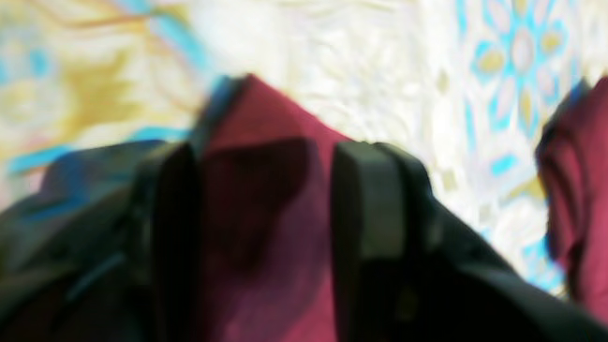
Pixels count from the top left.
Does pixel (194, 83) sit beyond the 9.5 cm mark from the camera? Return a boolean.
True

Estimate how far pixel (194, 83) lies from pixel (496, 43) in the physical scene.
12.4 cm.

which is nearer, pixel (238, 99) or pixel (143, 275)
Pixel (143, 275).

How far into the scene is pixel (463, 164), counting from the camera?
18.2 cm.

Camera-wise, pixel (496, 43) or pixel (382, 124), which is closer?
Pixel (382, 124).

